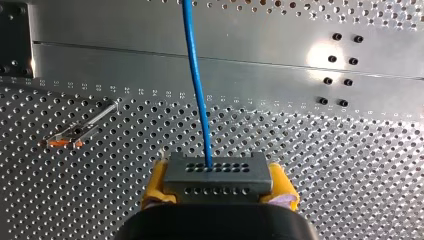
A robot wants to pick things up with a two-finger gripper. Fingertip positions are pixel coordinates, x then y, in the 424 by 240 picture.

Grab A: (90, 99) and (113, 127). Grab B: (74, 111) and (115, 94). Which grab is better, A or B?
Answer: A

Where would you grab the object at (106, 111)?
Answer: [[92, 107], [107, 123]]

